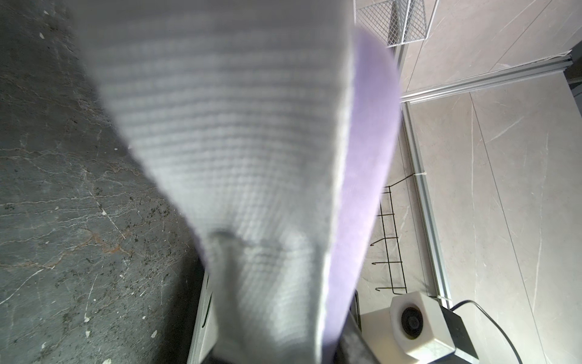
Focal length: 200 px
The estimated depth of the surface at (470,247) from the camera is 26 in.
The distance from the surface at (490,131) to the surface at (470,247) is 15 in.
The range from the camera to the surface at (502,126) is 27 in.
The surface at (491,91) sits 28 in from the camera.
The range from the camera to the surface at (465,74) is 27 in.
